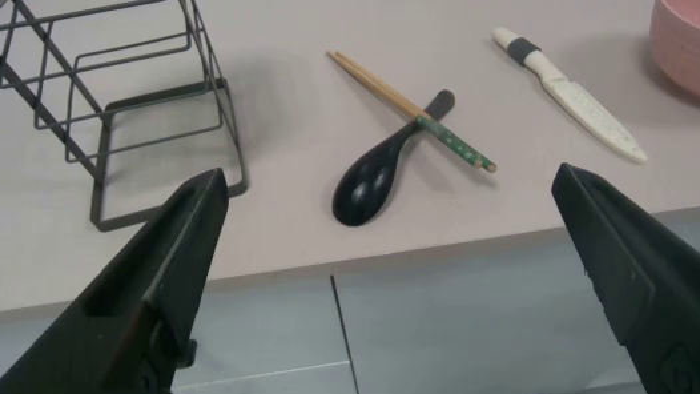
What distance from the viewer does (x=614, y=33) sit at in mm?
470

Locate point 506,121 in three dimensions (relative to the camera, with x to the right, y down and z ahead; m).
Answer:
(0.137, -0.066, 0.379)

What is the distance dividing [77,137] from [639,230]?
0.445 meters

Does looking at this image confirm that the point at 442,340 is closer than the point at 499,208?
No

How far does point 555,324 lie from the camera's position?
48.7 cm

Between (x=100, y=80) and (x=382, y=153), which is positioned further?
(x=100, y=80)

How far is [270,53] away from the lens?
48.5cm

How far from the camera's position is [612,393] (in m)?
0.920

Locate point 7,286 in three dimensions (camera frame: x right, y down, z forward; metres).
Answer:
(-0.238, 0.063, 0.306)

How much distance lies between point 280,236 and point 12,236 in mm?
209

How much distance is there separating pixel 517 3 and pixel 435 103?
244 millimetres

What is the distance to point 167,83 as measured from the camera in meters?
0.454

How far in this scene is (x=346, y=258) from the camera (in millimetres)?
296

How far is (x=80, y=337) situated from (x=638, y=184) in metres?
0.362

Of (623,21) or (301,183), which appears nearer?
(301,183)

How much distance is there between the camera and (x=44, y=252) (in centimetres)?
32.3

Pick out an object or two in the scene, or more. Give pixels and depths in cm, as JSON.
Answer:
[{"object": "spoon", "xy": [382, 176], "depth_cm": 31.0}, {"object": "knife", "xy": [586, 108], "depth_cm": 37.2}]

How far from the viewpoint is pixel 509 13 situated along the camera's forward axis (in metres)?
0.514
